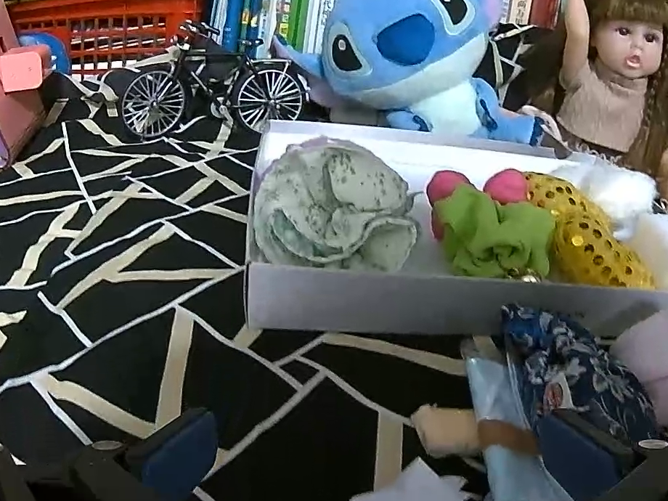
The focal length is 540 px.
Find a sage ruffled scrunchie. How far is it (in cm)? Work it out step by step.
Location: (332, 218)
Edges: (255, 196), (412, 209)
Apparent size = √((412 − 255)² + (209 − 196)²) = 158 px
Real size ≈ 8.0 cm
Depth = focal length × real size / apparent size = 540 × 8.0 / 158 = 27.3 cm
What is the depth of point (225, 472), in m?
0.178
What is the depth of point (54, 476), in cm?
8.0
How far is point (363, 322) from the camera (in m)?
0.250
